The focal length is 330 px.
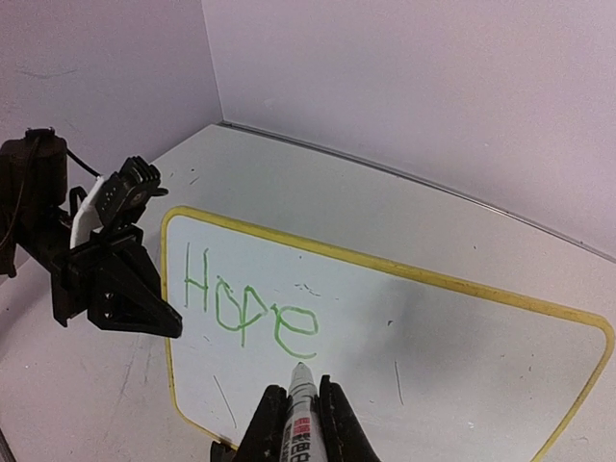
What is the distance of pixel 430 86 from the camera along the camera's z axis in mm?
469

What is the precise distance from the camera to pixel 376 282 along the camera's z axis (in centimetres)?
16.9

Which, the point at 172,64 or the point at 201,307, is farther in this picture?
the point at 172,64

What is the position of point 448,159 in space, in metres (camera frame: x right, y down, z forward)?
(0.256, -0.128, 0.530)

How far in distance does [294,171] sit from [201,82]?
0.361m

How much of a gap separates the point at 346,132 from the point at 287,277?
0.502 metres

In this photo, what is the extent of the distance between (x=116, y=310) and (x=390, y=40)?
52.2cm

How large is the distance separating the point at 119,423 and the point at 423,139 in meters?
0.611

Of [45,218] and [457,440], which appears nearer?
[457,440]

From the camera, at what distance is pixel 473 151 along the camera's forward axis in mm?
491

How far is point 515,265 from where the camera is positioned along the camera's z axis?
1.321 ft

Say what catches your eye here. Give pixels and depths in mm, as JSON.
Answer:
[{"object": "marker", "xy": [300, 398], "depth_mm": 84}]

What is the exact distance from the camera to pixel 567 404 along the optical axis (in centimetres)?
13.6

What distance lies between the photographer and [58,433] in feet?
0.877

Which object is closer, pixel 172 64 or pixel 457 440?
pixel 457 440

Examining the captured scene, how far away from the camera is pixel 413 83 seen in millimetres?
483

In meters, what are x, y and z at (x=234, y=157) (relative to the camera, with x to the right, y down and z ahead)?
(-0.134, -0.152, 0.649)

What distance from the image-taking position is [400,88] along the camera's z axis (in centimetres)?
50.2
